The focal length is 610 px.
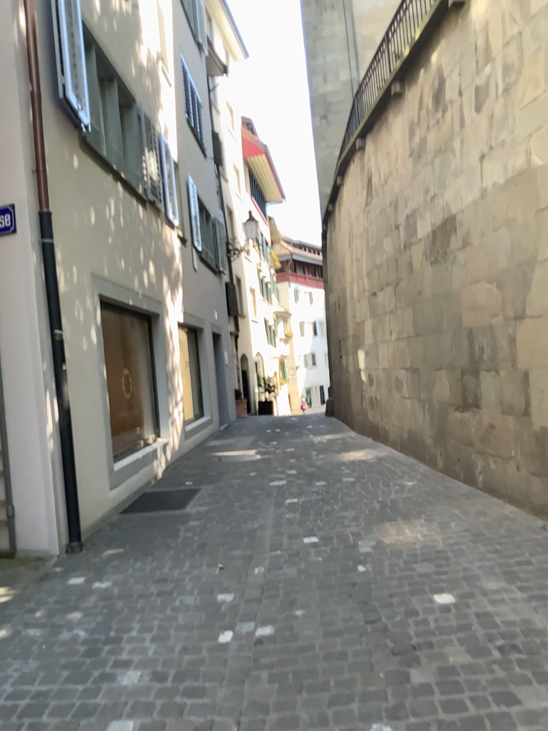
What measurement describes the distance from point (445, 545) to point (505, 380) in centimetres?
138

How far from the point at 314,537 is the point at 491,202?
280cm

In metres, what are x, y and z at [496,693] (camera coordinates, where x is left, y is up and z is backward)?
(-0.80, -1.20, -2.20)

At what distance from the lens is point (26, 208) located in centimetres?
441

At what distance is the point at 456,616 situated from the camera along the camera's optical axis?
2828mm

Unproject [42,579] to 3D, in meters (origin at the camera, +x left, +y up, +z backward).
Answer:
(1.49, -1.38, -3.89)

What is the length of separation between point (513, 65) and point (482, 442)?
279 cm

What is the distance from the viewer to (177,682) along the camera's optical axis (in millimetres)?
2520

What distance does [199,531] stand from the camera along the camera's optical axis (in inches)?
187

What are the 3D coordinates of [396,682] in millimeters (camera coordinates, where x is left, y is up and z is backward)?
(-470, -1232, -2348)

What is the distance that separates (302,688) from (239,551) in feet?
5.91

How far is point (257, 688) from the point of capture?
8.00 ft

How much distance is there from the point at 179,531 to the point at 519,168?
3.63 meters

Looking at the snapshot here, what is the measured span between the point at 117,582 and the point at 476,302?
131 inches

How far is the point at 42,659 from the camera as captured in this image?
9.05 ft

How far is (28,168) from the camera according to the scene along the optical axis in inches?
176

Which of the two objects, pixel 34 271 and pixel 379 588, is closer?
pixel 379 588

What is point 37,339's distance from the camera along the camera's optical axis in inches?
174

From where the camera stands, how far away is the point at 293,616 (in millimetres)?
3031
